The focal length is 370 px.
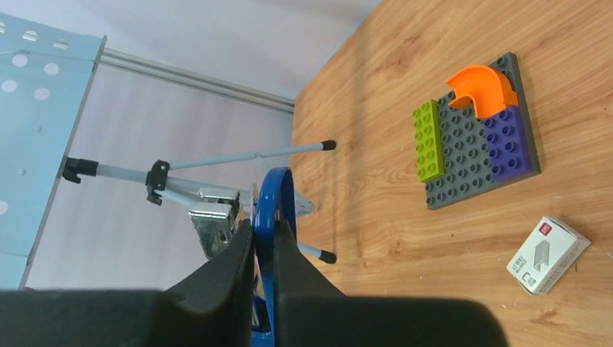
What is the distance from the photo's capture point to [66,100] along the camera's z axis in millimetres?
506

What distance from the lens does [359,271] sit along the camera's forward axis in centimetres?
54.4

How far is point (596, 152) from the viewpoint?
29.1cm

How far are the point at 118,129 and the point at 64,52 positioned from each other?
1.065ft

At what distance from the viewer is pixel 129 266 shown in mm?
759

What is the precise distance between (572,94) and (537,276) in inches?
5.95

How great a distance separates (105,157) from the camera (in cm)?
80.3

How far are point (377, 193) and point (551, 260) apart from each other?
0.272m

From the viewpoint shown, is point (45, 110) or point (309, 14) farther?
point (309, 14)

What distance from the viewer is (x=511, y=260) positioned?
12.42 inches

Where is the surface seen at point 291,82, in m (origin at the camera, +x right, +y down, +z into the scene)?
(-0.040, -0.226, 0.922)

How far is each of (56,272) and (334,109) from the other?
2.121 ft

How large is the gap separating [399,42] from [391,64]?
0.034m

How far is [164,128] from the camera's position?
0.871 m

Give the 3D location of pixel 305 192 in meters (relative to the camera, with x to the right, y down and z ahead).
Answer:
(-0.003, 0.040, 0.788)

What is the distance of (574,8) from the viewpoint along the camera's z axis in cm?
32.9

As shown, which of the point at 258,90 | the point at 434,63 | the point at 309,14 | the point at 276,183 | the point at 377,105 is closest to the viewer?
the point at 276,183

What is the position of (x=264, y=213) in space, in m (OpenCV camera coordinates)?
(-0.014, 0.014, 0.124)

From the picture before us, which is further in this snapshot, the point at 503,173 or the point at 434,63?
the point at 434,63

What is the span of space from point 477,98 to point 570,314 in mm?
201

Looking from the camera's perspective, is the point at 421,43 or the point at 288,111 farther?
the point at 288,111

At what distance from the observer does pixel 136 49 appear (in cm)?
83.5

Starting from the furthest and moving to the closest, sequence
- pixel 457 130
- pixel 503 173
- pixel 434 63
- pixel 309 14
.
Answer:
pixel 309 14
pixel 434 63
pixel 457 130
pixel 503 173
